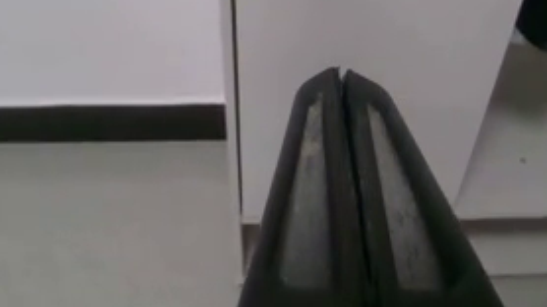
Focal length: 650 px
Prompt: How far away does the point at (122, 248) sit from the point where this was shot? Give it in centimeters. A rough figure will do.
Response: 91

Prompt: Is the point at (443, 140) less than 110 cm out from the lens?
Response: yep

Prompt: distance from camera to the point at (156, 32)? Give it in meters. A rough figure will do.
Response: 0.90

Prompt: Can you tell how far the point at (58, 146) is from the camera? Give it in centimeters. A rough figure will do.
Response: 103

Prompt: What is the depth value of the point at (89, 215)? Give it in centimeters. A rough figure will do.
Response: 95

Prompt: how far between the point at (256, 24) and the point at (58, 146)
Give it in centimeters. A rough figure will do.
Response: 59

